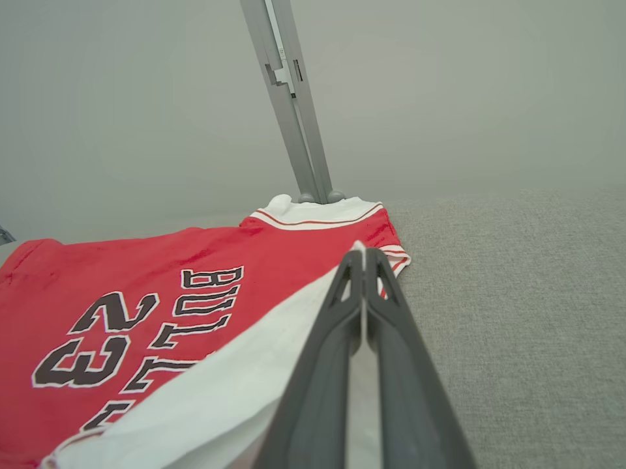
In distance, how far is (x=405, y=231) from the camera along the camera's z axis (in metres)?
0.313

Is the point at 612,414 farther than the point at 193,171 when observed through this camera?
No

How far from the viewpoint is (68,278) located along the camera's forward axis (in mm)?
379

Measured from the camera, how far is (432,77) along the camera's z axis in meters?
0.520

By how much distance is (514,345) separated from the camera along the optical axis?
18.5 cm

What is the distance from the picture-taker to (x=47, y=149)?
827 mm

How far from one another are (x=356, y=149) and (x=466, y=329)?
0.489 metres

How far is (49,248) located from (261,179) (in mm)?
398

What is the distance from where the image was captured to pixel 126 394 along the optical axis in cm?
22.8

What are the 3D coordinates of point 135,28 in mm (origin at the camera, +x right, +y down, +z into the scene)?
(-314, -368, 602)

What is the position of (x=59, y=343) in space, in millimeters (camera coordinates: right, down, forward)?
(-211, 91, 289)

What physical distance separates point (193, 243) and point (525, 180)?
0.589 metres

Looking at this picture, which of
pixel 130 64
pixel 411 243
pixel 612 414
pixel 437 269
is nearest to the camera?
pixel 612 414

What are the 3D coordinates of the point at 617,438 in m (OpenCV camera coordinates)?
(0.147, 0.099, 0.134)

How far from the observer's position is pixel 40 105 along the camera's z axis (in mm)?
753

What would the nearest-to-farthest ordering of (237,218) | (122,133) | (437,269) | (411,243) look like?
(437,269) < (411,243) < (237,218) < (122,133)

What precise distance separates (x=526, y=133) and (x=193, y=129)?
648mm

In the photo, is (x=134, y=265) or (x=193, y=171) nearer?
(x=134, y=265)

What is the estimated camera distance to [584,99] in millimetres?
473

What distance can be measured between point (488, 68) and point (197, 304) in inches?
21.45

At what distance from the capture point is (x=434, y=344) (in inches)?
7.89

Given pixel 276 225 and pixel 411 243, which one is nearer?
pixel 411 243

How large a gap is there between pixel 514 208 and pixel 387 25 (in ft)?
1.220
